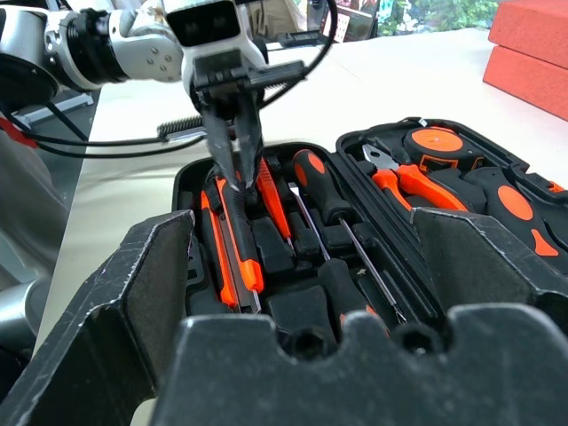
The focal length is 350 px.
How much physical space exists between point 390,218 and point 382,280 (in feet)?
0.162

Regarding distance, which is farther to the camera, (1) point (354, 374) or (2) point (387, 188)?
(2) point (387, 188)

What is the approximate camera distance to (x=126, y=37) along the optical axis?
0.934ft

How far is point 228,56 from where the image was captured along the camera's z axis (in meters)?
0.233

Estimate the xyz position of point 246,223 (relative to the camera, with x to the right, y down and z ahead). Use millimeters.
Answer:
(-23, 9, 255)

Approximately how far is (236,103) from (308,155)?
0.301 ft

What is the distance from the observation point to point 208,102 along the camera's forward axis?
0.237 m

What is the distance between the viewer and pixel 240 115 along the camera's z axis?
237 millimetres

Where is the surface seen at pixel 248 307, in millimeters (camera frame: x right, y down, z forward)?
(-17, 56, 206)

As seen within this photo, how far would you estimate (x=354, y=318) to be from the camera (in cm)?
5.0

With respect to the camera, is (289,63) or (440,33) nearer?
(289,63)

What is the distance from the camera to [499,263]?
6.5cm

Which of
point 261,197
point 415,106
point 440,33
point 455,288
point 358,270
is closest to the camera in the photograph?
point 455,288

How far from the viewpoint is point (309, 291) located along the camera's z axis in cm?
20.8

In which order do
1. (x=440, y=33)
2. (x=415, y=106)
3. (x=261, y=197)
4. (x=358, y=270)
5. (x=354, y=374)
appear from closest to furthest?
1. (x=354, y=374)
2. (x=358, y=270)
3. (x=261, y=197)
4. (x=415, y=106)
5. (x=440, y=33)

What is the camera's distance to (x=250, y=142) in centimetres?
22.8

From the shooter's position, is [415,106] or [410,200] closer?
[410,200]

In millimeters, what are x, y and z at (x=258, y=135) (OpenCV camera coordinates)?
(-13, -49, 233)

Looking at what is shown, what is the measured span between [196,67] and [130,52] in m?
0.095

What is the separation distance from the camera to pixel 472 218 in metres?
0.075

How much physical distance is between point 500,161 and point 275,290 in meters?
0.224

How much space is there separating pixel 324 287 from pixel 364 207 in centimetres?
7.3

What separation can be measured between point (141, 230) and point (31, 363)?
31 millimetres
